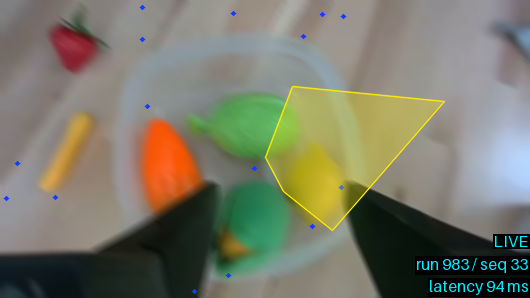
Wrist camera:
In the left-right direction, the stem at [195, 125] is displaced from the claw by 6.0 cm left.
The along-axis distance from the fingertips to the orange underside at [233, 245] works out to 3.1 cm.
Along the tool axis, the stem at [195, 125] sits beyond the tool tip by 9.3 cm.
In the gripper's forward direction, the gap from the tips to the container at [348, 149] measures 9.2 cm.
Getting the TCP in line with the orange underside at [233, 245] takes 2.9 cm left and 5.3 cm down.
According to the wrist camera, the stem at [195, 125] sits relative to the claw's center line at 0.2 cm up.
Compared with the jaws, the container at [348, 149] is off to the right.
